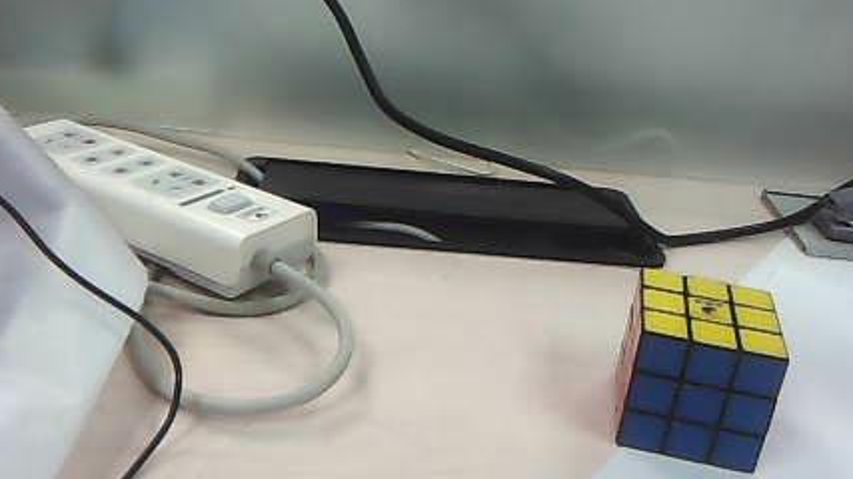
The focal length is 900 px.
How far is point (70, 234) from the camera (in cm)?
38.6
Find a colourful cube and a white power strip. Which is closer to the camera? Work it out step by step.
Colourful cube: pixel (704, 362), depth: about 35.8 cm
White power strip: pixel (188, 218), depth: about 43.2 cm
Comparison: 35.8 < 43.2
Answer: colourful cube
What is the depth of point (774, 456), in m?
0.39
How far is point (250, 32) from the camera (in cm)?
61.0
